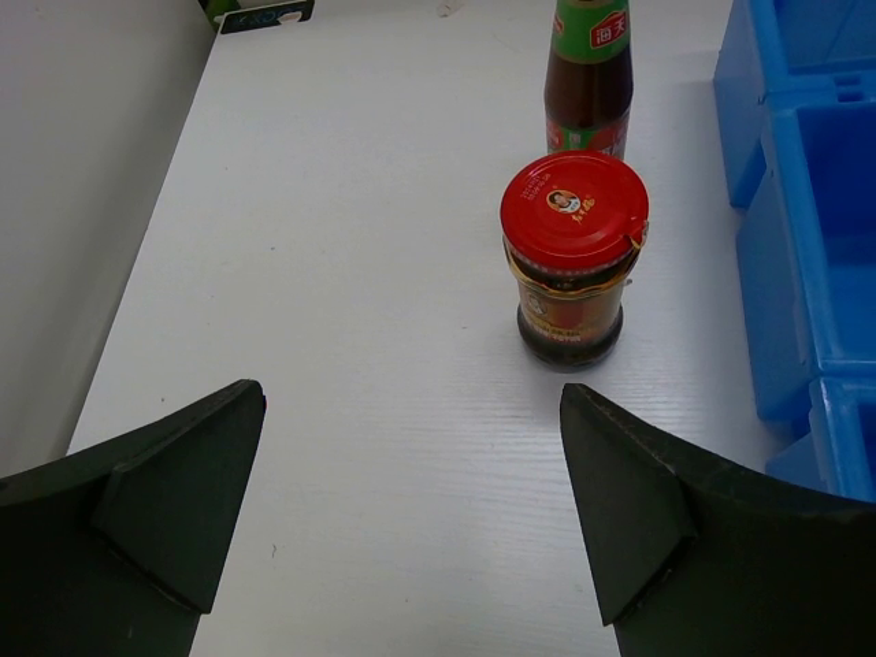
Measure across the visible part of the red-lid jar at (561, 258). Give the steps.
Real size: about 5.8 cm
Opposite edges: (508, 258), (637, 258)
Size in pixels = 637 - 508 = 129 px
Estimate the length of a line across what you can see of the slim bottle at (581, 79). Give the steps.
Real size: about 4.7 cm
Opposite edges: (546, 79), (631, 79)
Size in pixels = 631 - 546 = 85 px
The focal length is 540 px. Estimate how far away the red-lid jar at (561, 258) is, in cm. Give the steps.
Depth = focal length * real size / size in pixels = 540 * 5.8 / 129 = 24.3 cm
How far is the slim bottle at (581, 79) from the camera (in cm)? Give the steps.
Depth = focal length * real size / size in pixels = 540 * 4.7 / 85 = 29.9 cm
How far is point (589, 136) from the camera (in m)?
0.330
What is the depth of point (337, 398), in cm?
37.9
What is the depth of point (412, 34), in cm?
52.5
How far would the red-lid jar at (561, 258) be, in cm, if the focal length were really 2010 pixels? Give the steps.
Depth = focal length * real size / size in pixels = 2010 * 5.8 / 129 = 90.4 cm
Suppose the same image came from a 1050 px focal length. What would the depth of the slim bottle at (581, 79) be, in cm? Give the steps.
Depth = focal length * real size / size in pixels = 1050 * 4.7 / 85 = 58.1 cm
